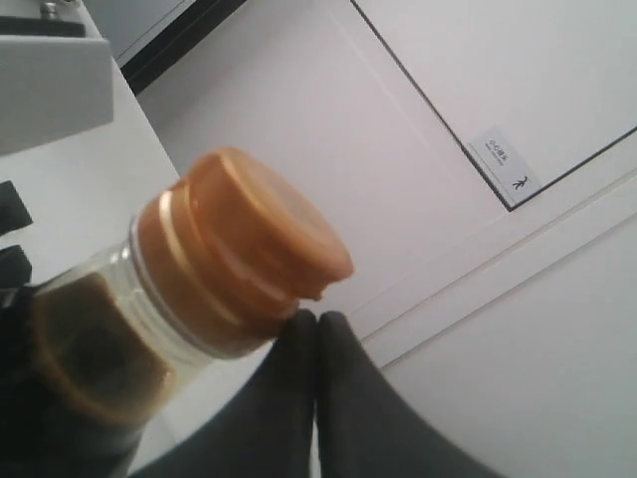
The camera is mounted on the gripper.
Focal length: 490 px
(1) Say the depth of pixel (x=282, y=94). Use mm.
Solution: 1181mm
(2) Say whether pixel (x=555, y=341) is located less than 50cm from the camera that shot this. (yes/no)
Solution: No
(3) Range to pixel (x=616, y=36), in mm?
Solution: 935mm
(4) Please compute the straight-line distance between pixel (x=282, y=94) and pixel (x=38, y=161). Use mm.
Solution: 794mm
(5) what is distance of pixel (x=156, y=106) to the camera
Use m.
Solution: 1.302m
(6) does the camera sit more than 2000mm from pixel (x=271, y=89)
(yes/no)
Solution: No
